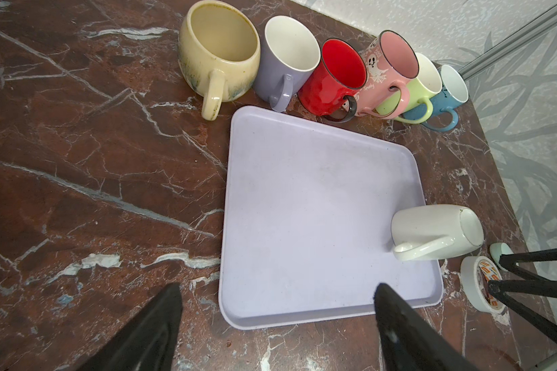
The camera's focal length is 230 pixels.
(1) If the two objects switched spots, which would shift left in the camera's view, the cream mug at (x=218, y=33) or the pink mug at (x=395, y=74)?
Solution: the pink mug
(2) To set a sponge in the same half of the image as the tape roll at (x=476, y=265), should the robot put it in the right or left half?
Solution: right
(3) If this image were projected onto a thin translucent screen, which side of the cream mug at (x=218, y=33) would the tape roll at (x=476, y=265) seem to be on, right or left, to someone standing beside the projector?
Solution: right
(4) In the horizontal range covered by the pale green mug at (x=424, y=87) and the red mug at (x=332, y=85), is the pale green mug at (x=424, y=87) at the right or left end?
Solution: right
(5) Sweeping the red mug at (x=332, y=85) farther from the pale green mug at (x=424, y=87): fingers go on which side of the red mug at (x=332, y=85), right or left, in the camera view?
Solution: right
